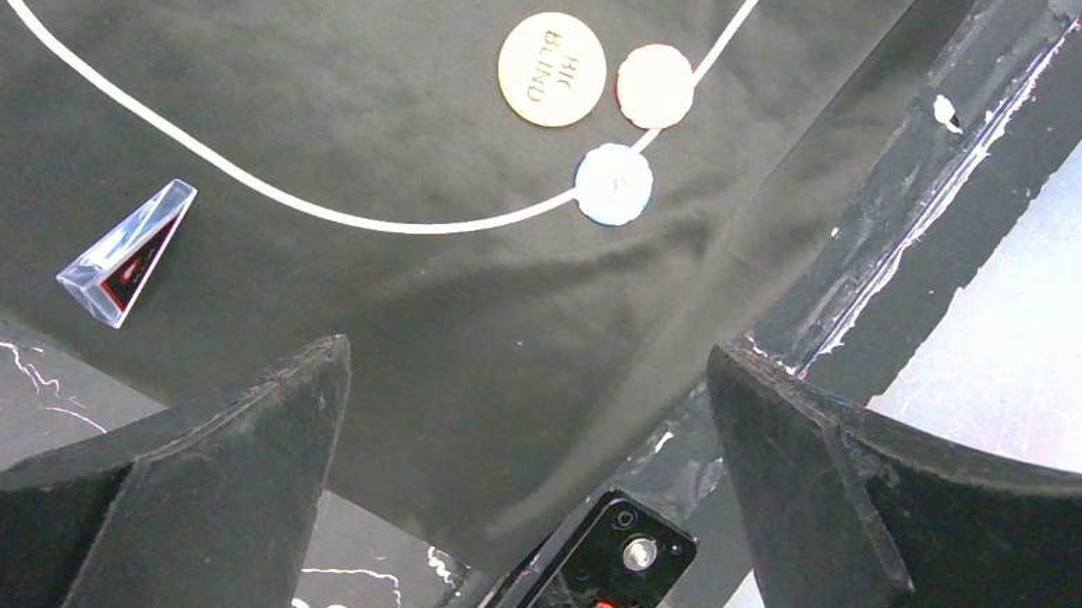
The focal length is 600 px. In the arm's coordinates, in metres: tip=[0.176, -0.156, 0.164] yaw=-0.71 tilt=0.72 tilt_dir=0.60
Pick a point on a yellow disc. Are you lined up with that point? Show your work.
Yellow disc: at (552, 64)
Going straight down, the gripper lands at: (462, 259)
Offset right in the image: about 0.043 m
Offset up in the image: about 0.091 m
Image right, in the arm's axes = (cos(yaw), sin(yaw)) = (cos(-0.71), sin(-0.71)) = (0.758, -0.652)
Image up, in the arm's axes = (-sin(yaw), cos(yaw)) = (0.652, 0.758)
Move = offset right * image right + offset up * image up = 0.043 * (0.758, -0.652) + 0.091 * (0.652, 0.758) = (0.092, 0.041) m
New position = tip + move = (0.176, -0.156) + (0.092, 0.041) = (0.268, -0.115) m
Length of the move = sqrt(0.092^2 + 0.041^2) = 0.101 m
Lined up (within 0.02 m)? 0.101 >= 0.02, so no
